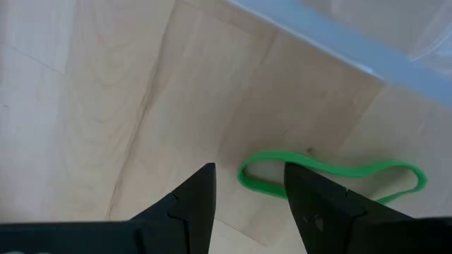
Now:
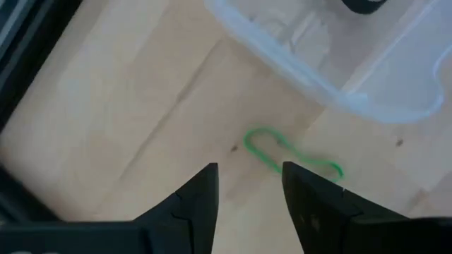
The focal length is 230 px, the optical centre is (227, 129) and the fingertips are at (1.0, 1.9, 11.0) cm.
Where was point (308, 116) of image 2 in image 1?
[360, 99]
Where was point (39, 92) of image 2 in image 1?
out of view
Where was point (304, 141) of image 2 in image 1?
[345, 144]
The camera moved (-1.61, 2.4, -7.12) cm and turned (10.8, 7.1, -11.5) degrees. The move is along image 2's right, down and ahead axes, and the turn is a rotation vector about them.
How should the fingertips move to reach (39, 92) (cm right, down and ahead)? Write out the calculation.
In image 1: out of view, so can't triangulate
Estimated depth ~ 20.2 cm
Right of the camera ~ -16.8 cm
Down from the camera ~ -3.3 cm
From the fingertips = (right, down, depth) - fingertips = (-16.8, -3.3, 20.2) - (1.0, 1.9, 11.0) = (-17.8, -5.2, 9.2) cm
Between the fingers? no
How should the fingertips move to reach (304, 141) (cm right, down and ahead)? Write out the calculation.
In image 1: (345, 144)
Lens distortion: small
Without the rotation = (345, 144) rotated by (-10.8, -7.1, 11.5) degrees = (305, 207)
Shift in y = 207 - 141 = 66 px
Pixels from centre = 207 - 129 = 78 px
Depth = (focal length * move down - pixels from centre * move ahead) / shift = (230 * 2.4 - 78 * (-7.12)) / 66 = (552 - (-555.36)) / 66 = 1107.36 / 66 = 16.8 cm
Right of the camera = (x - centre x) * depth / focal length = (304 - 227) * 16.8 / 230 = 5.6 cm
Down from the camera = (y - centre y) * depth / focal length = (141 - 129) * 16.8 / 230 = 0.9 cm
From the fingertips = (right, down, depth) - fingertips = (5.6, 0.9, 16.8) - (1.0, 1.9, 11.0) = (4.6, -1.0, 5.8) cm
Between the fingers? no
